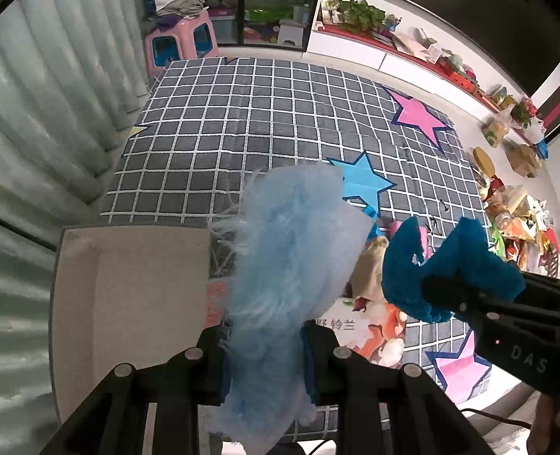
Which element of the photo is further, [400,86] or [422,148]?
[400,86]

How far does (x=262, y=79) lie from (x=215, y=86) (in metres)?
0.107

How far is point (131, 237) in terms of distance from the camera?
0.252 metres

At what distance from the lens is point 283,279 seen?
87mm

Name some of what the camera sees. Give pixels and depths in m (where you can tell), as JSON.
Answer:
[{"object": "pink stool", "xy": [179, 39]}, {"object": "open beige box", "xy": [133, 294], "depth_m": 0.277}, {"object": "fluffy light blue cloth", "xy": [291, 248], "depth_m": 0.089}, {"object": "curtain", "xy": [32, 139]}, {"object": "checked mat", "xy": [233, 112], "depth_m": 0.418}]

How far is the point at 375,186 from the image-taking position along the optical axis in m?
0.402

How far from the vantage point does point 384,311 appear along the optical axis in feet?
0.845

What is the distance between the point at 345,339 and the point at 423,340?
0.646 feet

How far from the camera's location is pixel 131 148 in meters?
0.365

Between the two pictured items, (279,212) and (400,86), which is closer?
(279,212)

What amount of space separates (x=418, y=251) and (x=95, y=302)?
1.325ft

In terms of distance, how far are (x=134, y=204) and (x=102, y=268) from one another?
0.372 ft

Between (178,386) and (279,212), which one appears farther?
(279,212)

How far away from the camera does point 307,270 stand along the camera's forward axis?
90 mm

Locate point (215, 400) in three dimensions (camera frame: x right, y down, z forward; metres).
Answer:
(-0.020, 0.053, 0.058)

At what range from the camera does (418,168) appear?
43.4 centimetres

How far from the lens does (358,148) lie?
426 mm

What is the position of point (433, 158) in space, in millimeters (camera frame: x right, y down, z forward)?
(360, -168, 459)
